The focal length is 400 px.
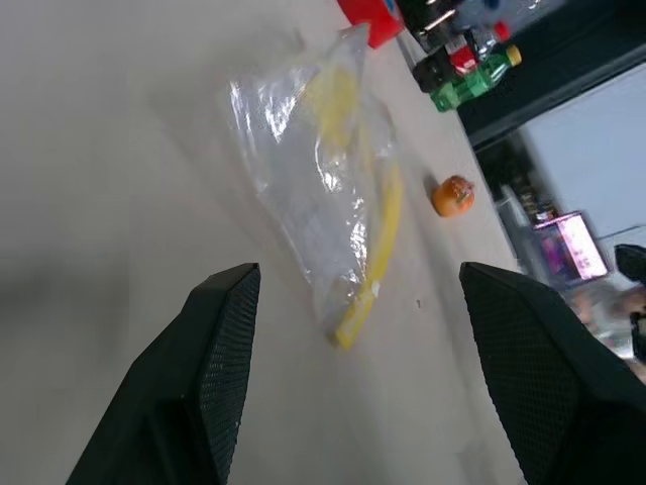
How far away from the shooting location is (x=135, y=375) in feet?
0.20

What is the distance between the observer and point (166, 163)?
0.481 feet

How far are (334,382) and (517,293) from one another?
121 millimetres

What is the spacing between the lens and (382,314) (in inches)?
9.48

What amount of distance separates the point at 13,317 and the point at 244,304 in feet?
0.17

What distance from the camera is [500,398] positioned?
8.2 cm

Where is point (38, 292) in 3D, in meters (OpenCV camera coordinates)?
(-0.069, 0.010, 0.096)

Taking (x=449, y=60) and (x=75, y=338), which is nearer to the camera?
(x=75, y=338)

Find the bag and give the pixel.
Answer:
[321,167]

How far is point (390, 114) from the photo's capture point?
451 millimetres

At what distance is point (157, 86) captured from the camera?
0.515 feet

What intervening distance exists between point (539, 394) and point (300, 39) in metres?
0.29

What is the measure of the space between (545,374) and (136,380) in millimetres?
66

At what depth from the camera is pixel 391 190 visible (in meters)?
0.32

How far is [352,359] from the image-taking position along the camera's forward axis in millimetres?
199

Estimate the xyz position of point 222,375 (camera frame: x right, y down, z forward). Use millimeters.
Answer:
(-18, 22, 70)

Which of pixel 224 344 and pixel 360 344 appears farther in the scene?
pixel 360 344

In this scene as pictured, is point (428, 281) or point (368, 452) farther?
point (428, 281)
